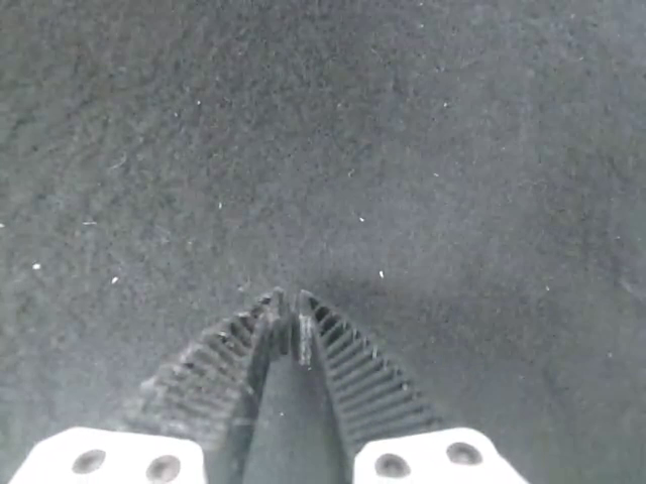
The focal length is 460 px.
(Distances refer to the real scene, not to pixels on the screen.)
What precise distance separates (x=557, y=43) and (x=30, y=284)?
0.582 ft

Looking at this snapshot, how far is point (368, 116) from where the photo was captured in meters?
0.15

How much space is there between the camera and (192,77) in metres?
0.14

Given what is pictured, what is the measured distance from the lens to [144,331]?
13.3 centimetres

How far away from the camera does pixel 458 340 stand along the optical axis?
0.474 feet

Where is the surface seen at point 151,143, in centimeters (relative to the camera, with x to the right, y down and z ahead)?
(-4.9, -2.8, 13.8)

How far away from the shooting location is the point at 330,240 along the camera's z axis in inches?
5.67

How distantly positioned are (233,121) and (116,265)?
2.17 inches

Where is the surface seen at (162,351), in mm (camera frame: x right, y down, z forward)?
(-45, 33, 133)

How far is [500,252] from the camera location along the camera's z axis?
5.75 inches

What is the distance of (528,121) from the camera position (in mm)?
148

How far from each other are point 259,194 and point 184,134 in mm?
29

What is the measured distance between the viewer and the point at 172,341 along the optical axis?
133 mm

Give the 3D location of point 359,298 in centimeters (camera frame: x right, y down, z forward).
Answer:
(1.3, 2.0, 14.3)

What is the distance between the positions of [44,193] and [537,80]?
0.510ft

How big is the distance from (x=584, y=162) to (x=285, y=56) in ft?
0.33

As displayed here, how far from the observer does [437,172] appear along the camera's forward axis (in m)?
0.15

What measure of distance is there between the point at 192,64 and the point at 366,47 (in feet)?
0.18
